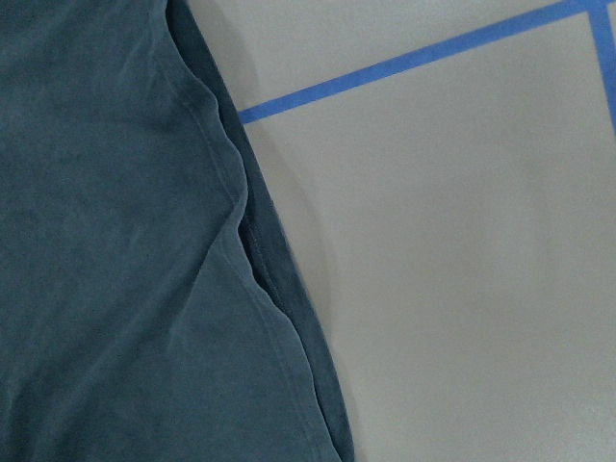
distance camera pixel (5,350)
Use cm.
38.9 centimetres or so.

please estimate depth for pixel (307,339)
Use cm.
Maybe 31.4 centimetres.

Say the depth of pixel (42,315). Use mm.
Somewhere near 373 millimetres.

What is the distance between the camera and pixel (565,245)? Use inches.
It's roughly 10.6 inches from the lens.

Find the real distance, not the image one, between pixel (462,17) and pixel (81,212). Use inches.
Just about 12.0 inches.

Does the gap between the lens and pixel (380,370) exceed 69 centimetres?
No

